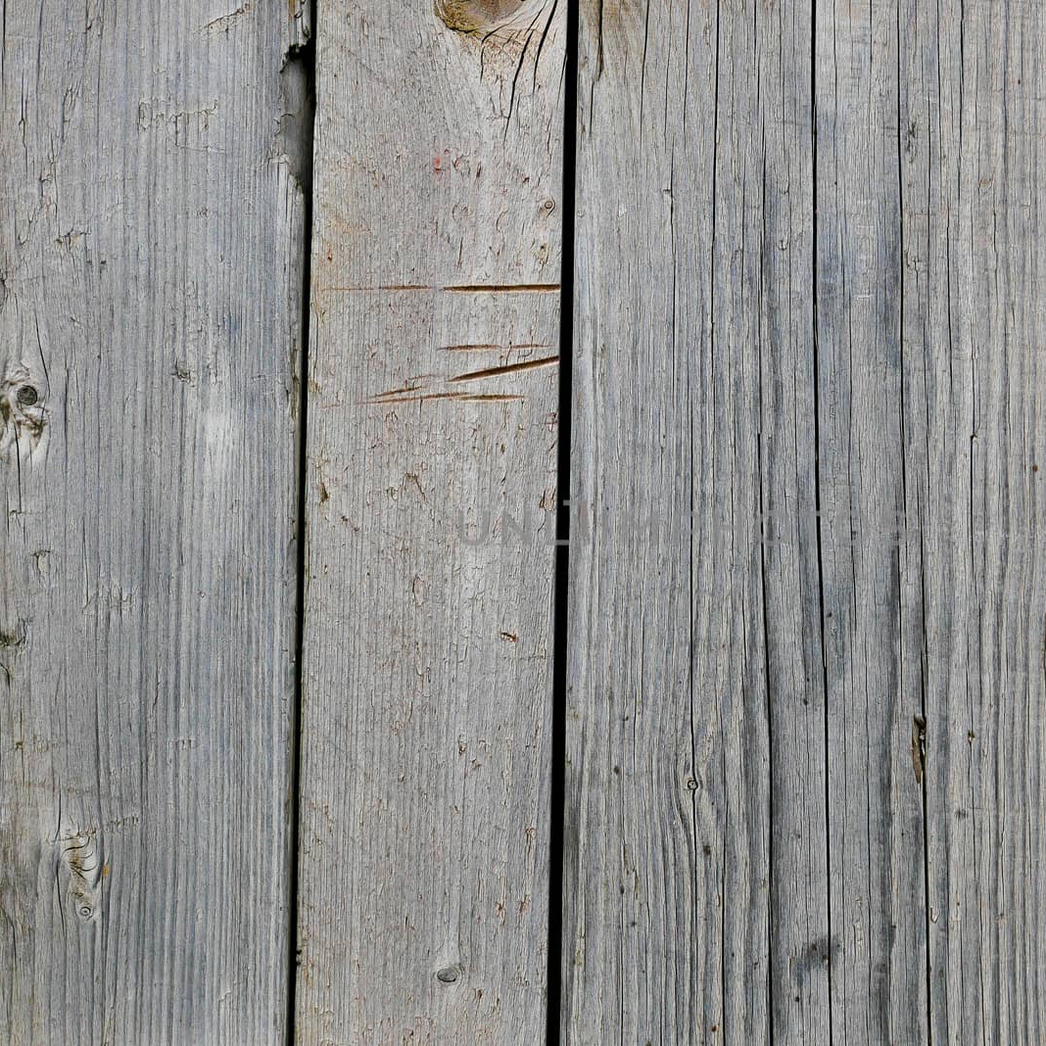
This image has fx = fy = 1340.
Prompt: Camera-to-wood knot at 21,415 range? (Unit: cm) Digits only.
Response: 36.4

